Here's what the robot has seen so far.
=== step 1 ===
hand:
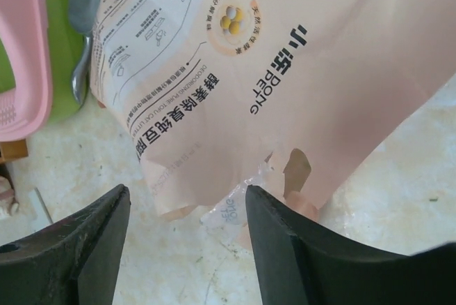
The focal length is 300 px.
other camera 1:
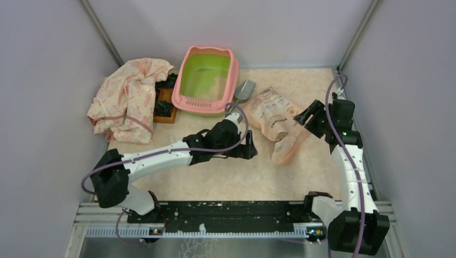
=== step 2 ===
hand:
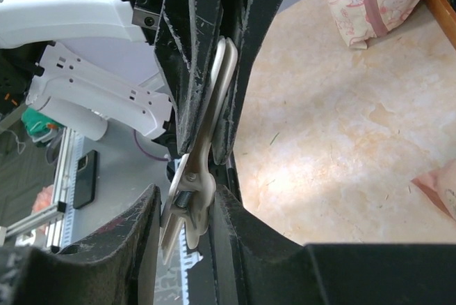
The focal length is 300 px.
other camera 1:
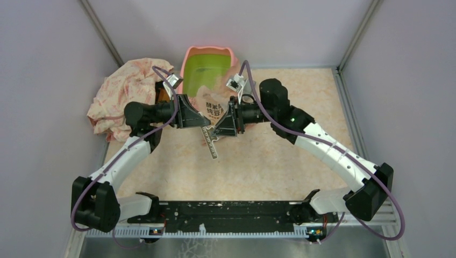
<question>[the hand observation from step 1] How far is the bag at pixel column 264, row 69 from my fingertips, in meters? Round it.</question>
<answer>0.12 metres</answer>
